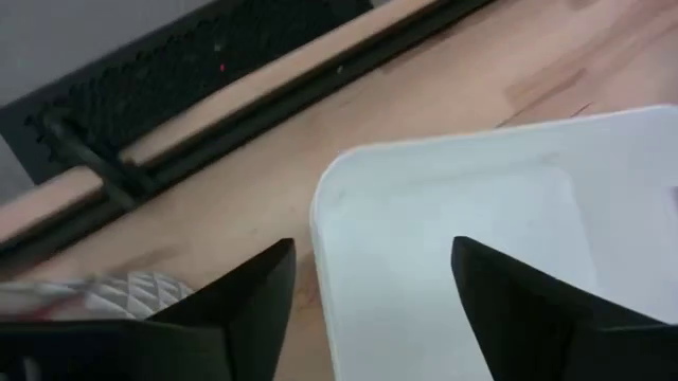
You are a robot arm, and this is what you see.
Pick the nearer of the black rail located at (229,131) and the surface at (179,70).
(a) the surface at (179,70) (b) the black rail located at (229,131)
b

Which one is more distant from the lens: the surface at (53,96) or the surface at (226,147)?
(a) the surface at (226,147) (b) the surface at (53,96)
b

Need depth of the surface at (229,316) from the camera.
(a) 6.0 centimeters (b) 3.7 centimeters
a

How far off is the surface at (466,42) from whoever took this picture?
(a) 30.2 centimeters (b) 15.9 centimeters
a

